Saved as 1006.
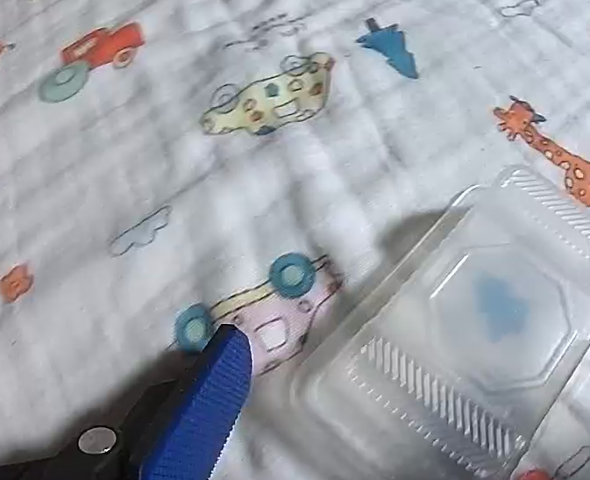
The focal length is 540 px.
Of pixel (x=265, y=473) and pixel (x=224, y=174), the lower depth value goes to pixel (x=265, y=473).
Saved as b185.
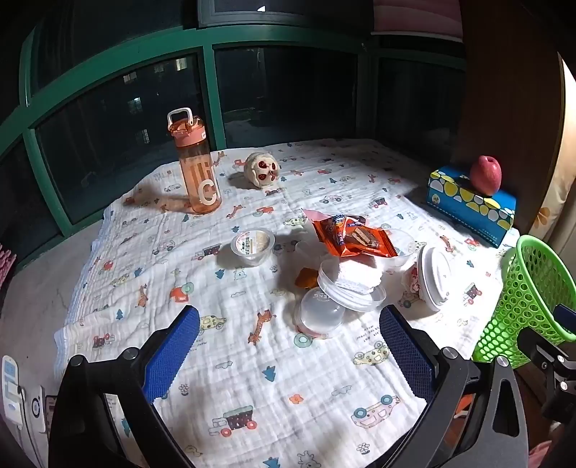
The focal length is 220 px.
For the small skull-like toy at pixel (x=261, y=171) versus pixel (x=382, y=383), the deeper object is the small skull-like toy at pixel (x=261, y=171).
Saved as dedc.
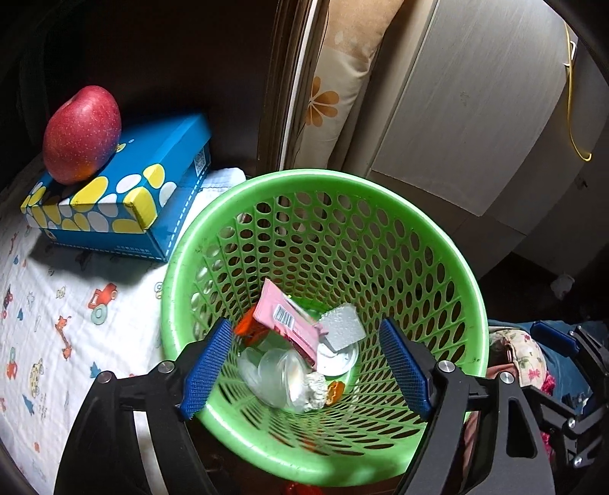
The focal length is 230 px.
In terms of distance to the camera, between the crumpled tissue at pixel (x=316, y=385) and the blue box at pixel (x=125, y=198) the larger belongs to the crumpled tissue.
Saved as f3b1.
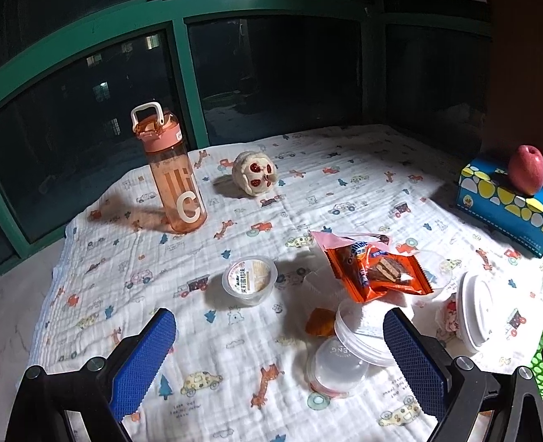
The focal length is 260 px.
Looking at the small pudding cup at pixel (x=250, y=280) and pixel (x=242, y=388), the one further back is the small pudding cup at pixel (x=250, y=280).
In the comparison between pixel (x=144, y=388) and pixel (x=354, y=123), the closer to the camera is pixel (x=144, y=388).
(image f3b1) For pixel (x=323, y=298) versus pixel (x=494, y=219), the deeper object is pixel (x=494, y=219).
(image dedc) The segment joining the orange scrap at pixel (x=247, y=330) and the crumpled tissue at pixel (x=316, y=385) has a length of 12 centimetres.
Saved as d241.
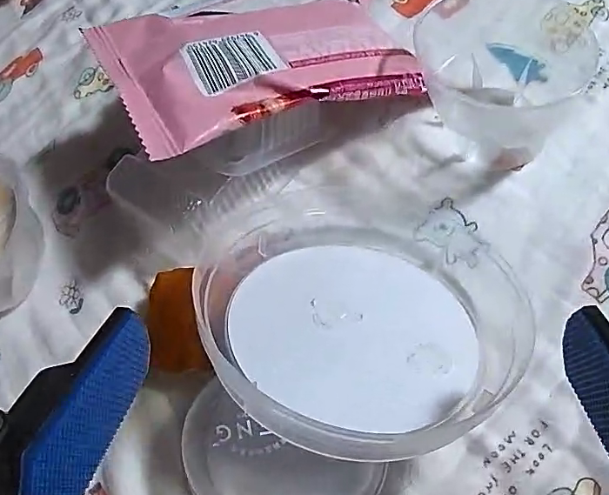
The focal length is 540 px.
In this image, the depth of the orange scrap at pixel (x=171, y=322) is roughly 17 centimetres.
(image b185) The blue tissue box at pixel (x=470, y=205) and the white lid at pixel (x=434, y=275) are 27 centimetres apart.
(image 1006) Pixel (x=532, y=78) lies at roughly 17 centimetres from the camera.
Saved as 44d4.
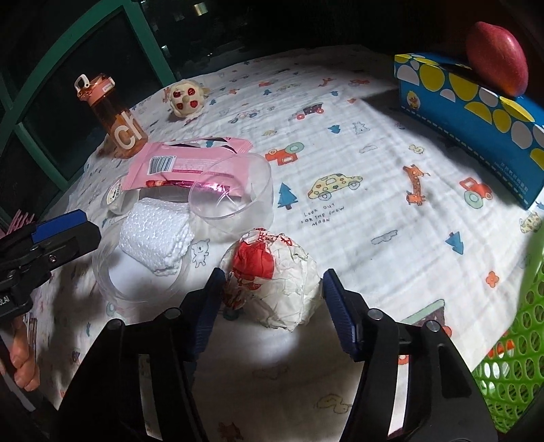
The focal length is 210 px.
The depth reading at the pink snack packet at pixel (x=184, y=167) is 18 centimetres.
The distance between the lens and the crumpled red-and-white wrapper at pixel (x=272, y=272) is 10 centimetres.
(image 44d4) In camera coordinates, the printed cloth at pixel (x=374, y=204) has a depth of 15 centimetres.
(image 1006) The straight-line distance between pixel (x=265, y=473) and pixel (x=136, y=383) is 4 centimetres.
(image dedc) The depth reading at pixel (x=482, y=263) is 71 centimetres.
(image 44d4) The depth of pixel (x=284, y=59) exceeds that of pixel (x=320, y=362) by 37 centimetres.
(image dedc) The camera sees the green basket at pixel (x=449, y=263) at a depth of 21 centimetres.
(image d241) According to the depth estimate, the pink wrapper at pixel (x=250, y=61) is 17 centimetres from the camera.
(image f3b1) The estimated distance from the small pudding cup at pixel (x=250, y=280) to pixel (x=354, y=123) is 73 centimetres.
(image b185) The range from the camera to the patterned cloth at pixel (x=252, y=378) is 21 centimetres.
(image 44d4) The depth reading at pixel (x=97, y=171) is 44 centimetres.
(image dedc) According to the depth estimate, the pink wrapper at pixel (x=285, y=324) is 28 centimetres from the camera.
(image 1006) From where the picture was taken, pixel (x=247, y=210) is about 16 centimetres away.
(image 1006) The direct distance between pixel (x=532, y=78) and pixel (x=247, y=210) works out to 11 centimetres.
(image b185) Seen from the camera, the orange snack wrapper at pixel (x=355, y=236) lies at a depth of 28 centimetres.
